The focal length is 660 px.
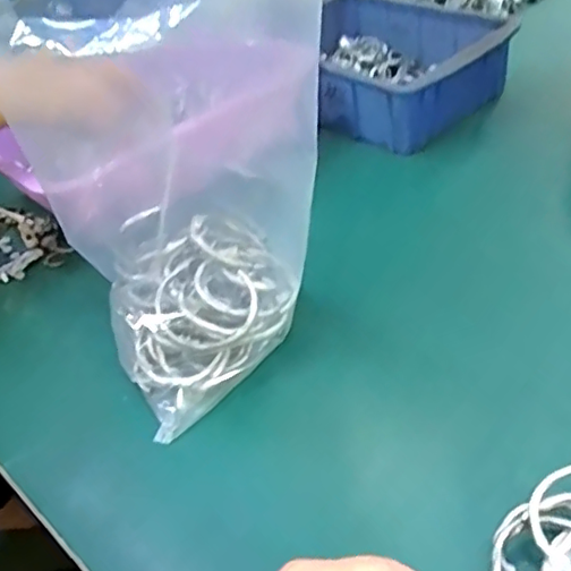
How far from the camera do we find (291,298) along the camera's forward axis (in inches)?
17.06

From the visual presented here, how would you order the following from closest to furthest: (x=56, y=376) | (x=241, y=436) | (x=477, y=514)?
(x=477, y=514)
(x=241, y=436)
(x=56, y=376)

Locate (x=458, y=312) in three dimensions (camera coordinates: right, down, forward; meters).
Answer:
(0.115, 0.018, 0.439)

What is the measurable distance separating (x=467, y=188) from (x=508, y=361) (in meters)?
0.202

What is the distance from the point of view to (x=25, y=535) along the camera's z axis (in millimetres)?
1170

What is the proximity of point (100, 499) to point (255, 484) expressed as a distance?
0.291 feet

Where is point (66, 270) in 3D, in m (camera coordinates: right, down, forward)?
(-0.183, -0.013, 0.546)

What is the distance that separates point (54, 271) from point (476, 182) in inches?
14.40

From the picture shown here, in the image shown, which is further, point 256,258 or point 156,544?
point 256,258

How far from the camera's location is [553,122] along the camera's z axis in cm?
62.1

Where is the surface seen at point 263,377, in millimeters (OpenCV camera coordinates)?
(-14, 60, 425)

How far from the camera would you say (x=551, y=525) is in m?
0.318

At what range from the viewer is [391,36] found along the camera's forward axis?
748 millimetres

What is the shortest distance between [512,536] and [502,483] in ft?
0.122

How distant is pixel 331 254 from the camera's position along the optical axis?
0.481 m

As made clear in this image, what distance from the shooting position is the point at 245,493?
0.372 metres

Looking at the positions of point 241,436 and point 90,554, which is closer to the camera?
point 90,554

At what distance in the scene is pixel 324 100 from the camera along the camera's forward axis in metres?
0.646

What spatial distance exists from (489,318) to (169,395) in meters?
0.212

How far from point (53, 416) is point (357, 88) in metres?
0.396

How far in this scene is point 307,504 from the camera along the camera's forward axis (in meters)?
0.359

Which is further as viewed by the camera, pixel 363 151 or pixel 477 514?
pixel 363 151

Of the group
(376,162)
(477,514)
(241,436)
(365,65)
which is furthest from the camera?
(365,65)
